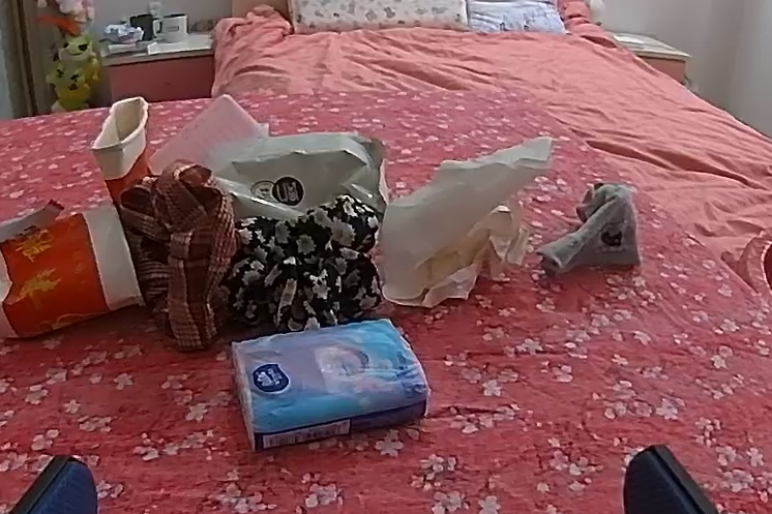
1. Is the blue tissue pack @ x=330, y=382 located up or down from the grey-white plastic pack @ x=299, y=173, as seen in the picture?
Down
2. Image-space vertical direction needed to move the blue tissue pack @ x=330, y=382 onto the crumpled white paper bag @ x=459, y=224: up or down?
Up
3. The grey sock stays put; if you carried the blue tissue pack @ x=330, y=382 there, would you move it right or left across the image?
Right
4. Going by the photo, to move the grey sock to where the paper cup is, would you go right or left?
Left
